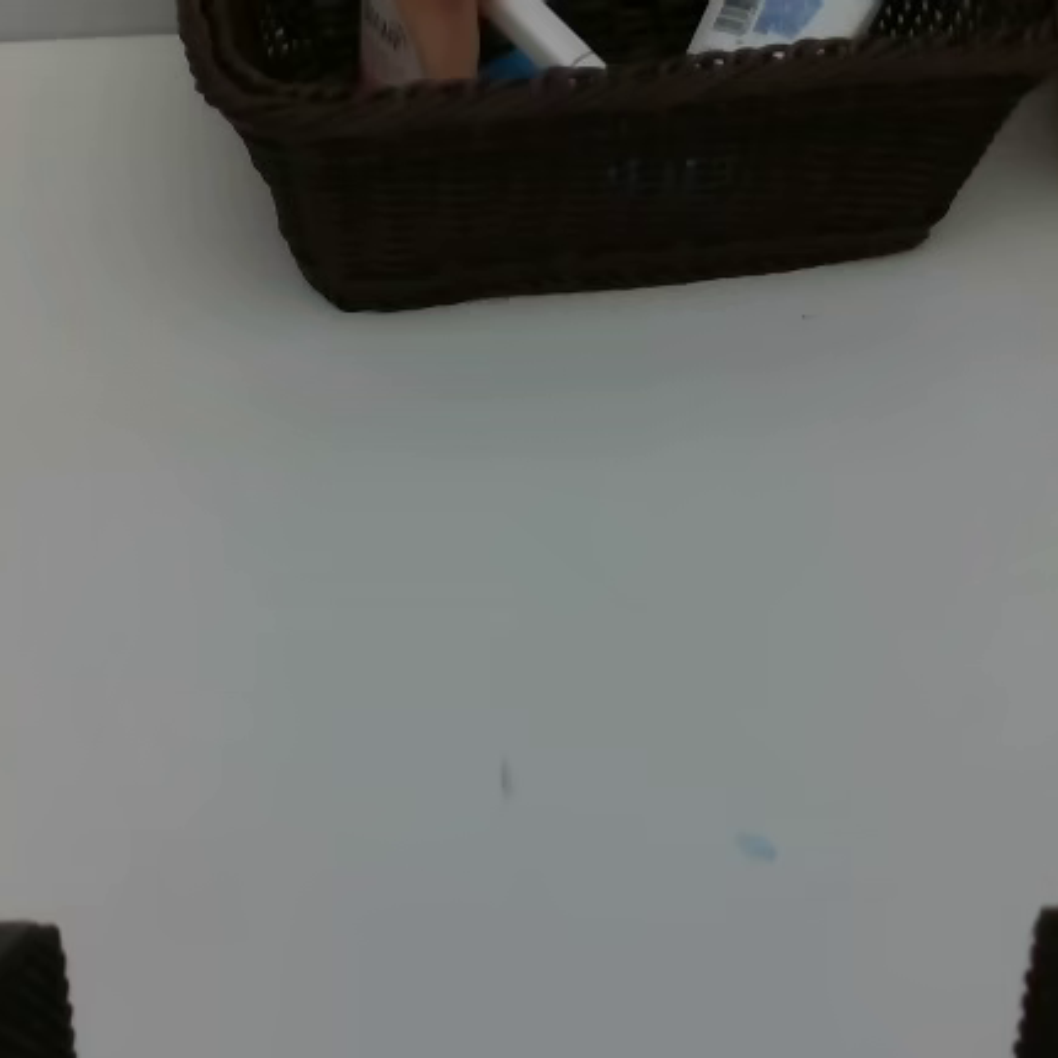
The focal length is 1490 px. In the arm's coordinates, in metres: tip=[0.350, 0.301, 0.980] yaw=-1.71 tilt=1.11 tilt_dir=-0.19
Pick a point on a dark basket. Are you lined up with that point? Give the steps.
Dark basket: pixel (640, 171)
Spot straight below the gripper: below the image
Error right in the image ≈ 0.056 m
Error up in the image ≈ 0.341 m
Image right, in the arm's axes = (cos(yaw), sin(yaw)) = (cos(-1.71), sin(-1.71)) = (-0.139, -0.990)
Image up, in the arm's axes = (-sin(yaw), cos(yaw)) = (0.990, -0.139)
Move = error right · image right + error up · image up = 0.056 · (-0.139, -0.990) + 0.341 · (0.990, -0.139) = (0.330, -0.103) m
Target = tip + move = (0.350, 0.301) + (0.330, -0.103) = (0.680, 0.198) m
Distance to move = √(0.330² + (-0.103)²) = 0.346 m
Lined up (within 0.02 m)? 0.346 ≥ 0.02, so no
